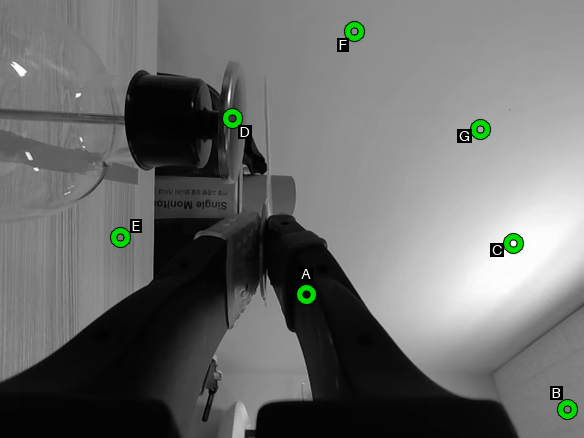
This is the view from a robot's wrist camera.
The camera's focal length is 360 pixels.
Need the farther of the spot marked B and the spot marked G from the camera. The spot marked B.
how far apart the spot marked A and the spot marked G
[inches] 42.2 inches.
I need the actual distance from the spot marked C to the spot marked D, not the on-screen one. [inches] 59.3 inches.
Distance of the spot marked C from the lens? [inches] 53.6 inches.
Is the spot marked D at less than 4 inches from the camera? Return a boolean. False
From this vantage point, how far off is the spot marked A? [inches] 3.4 inches.
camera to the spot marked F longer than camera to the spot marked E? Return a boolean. True
